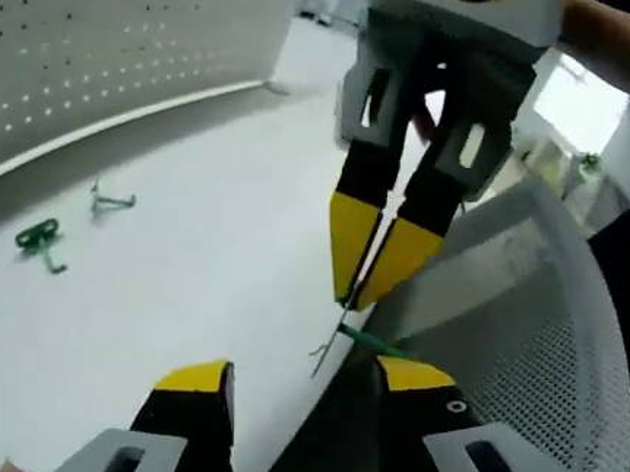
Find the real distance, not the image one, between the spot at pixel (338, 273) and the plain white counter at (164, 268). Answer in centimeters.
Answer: 16 cm
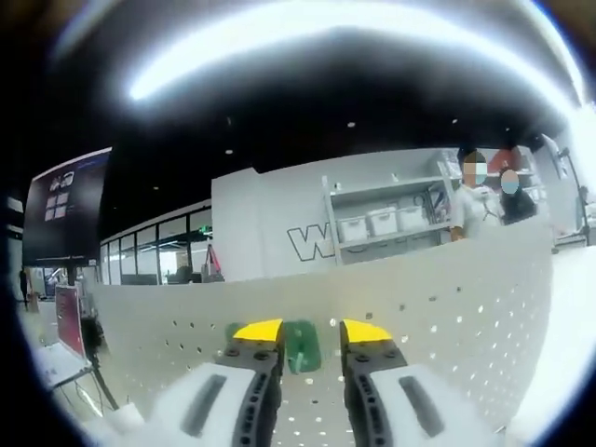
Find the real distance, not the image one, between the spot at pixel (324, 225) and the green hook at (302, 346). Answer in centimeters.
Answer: 252 cm
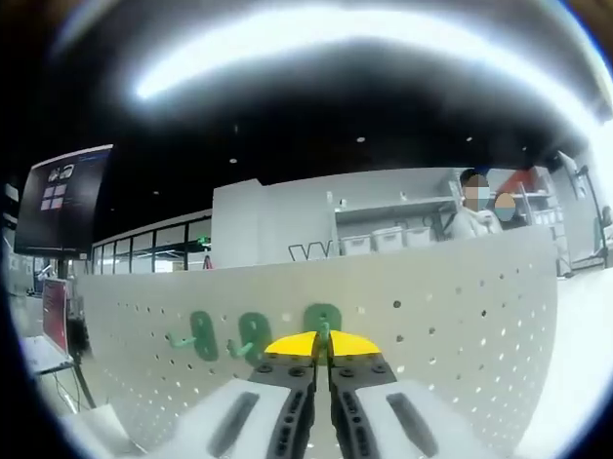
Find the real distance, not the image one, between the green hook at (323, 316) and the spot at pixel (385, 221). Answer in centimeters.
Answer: 258 cm
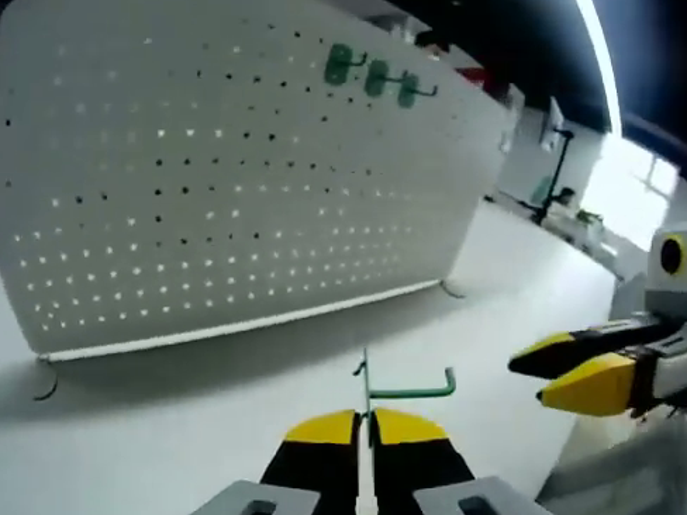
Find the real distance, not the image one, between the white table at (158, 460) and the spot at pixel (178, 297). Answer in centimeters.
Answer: 17 cm
